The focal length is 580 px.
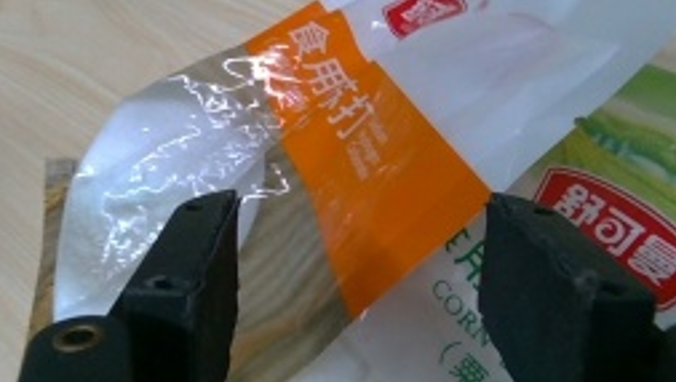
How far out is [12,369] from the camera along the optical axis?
0.204 meters

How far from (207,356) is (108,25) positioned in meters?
0.238

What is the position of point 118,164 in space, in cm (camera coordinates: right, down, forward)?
(-7.0, -0.9, 18.2)

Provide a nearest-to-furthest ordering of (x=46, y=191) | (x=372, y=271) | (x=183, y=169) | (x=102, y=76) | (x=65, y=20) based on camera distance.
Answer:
(x=372, y=271) → (x=183, y=169) → (x=46, y=191) → (x=102, y=76) → (x=65, y=20)

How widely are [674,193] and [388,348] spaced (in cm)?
7.2

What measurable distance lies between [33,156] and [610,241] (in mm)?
225

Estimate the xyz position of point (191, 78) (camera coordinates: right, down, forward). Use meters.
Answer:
(-0.049, -0.037, 0.190)

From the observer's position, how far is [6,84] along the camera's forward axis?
269 mm

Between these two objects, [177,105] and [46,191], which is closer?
[177,105]

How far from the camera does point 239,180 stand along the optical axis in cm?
17.2

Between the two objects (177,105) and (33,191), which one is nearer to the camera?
(177,105)

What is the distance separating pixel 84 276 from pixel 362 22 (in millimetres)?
122

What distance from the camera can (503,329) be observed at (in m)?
0.092

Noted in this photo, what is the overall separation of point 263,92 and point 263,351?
0.086m

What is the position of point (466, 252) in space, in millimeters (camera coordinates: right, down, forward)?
(29, 14, 133)

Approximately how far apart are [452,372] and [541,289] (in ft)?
0.163

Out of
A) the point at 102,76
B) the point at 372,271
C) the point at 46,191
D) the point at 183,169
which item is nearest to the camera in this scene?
the point at 372,271

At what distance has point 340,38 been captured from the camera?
19.5 centimetres

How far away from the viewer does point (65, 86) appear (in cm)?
25.8

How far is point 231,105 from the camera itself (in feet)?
0.608

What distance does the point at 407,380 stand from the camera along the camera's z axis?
124 mm

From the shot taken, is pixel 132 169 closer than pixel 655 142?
No

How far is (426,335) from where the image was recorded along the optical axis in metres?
0.127
